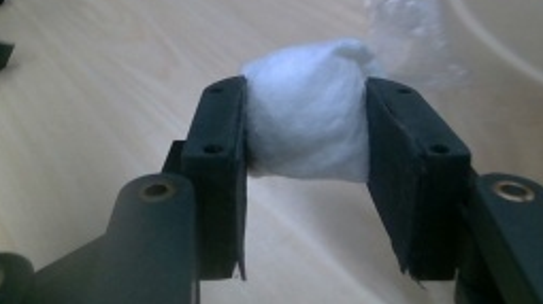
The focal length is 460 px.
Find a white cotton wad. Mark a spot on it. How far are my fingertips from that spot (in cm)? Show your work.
Where the fingertips would meet: at (301, 122), depth: about 11.2 cm
White cotton wad: at (307, 139), depth: about 9.6 cm
Ahead = object depth - fingertip depth = 9.6 - 11.2 = -1.6 cm
Right of the fingertips: about 0.0 cm
Down from the fingertips: about 0.2 cm
Total distance = sqrt(ahead^2 + right^2 + down^2) = sqrt((-1.6)^2 + 0.0^2 + 0.2^2) = 1.6 cm
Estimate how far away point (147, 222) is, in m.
0.061
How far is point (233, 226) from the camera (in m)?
0.076
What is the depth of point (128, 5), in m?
0.405
